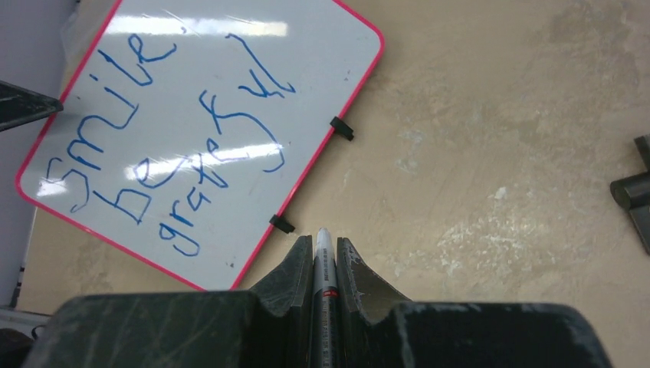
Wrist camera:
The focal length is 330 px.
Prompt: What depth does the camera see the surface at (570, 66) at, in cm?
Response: around 37.8 centimetres

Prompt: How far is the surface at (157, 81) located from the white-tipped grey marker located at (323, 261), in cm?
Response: around 38.2 centimetres

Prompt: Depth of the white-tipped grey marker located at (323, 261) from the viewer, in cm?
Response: around 11.9 centimetres

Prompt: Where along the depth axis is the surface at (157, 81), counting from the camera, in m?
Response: around 0.400 metres

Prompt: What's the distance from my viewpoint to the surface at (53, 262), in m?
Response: around 0.624 metres

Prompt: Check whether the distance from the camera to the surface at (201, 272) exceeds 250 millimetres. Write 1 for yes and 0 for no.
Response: 1

